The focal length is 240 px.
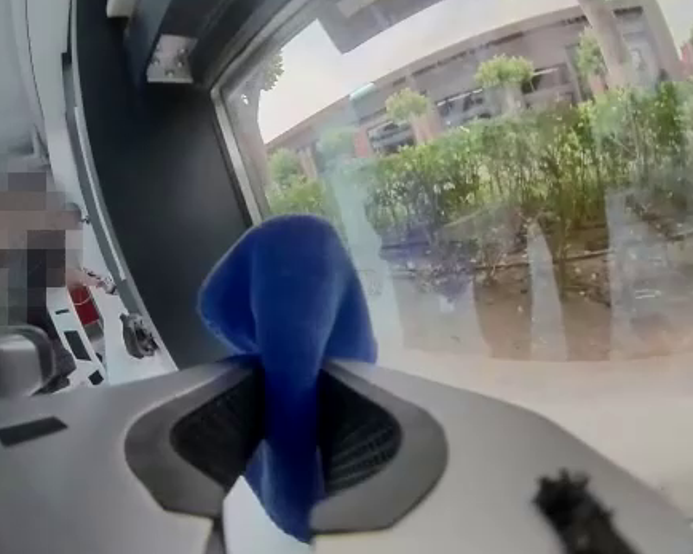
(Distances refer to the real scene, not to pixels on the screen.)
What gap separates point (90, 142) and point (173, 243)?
0.099 metres

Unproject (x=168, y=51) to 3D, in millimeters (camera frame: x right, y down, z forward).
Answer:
(-140, -185, 110)

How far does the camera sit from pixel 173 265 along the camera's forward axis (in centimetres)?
15.4

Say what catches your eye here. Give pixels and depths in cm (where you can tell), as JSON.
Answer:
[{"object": "cloth", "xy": [286, 299], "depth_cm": 9.4}, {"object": "glass", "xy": [545, 211]}]

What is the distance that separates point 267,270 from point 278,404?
5.5 cm

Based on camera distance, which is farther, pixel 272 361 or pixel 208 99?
pixel 208 99

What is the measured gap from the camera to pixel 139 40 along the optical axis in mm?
77

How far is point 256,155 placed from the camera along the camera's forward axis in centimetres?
20.6

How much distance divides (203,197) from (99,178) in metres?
0.083

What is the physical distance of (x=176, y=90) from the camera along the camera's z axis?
13.3 centimetres

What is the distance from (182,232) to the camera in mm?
157

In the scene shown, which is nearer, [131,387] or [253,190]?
[131,387]

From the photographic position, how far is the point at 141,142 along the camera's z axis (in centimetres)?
12.0

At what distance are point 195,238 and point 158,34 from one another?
6.00 inches

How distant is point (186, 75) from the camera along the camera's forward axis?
0.444 feet

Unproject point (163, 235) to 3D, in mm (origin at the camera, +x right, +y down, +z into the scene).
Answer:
(-135, -27, 145)

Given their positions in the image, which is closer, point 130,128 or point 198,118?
point 130,128

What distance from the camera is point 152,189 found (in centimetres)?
13.4
